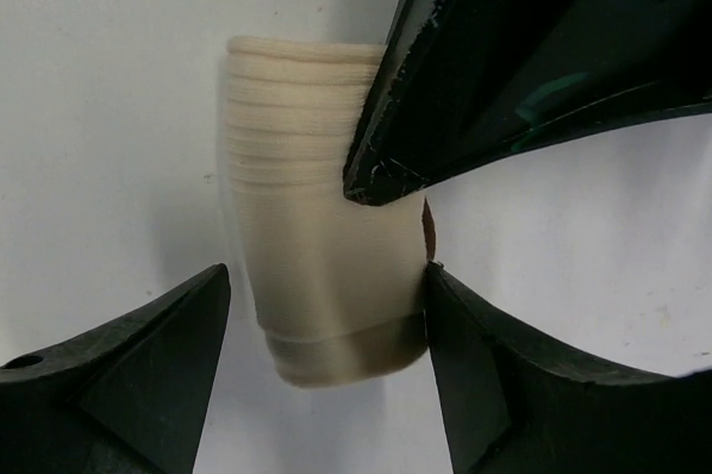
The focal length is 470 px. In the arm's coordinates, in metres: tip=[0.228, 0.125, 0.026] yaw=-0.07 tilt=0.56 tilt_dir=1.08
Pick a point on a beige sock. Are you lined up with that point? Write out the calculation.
Beige sock: at (307, 232)
Where the gripper would land: (323, 276)
Offset right in the image ~ -0.008 m
Offset up in the image ~ 0.022 m
Image right, in the arm's axes = (cos(yaw), sin(yaw)) = (cos(-0.07), sin(-0.07)) = (0.998, -0.070)
Image up, in the arm's axes = (-sin(yaw), cos(yaw)) = (0.070, 0.998)
Move = offset right * image right + offset up * image up = -0.008 * (0.998, -0.070) + 0.022 * (0.070, 0.998) = (-0.006, 0.023) m
Goal = tip + move = (0.228, 0.125) + (-0.006, 0.023) = (0.222, 0.148) m
Distance to move = sqrt((-0.006)**2 + 0.023**2) = 0.024 m
Lined up (within 0.02 m)? 0.024 >= 0.02, so no
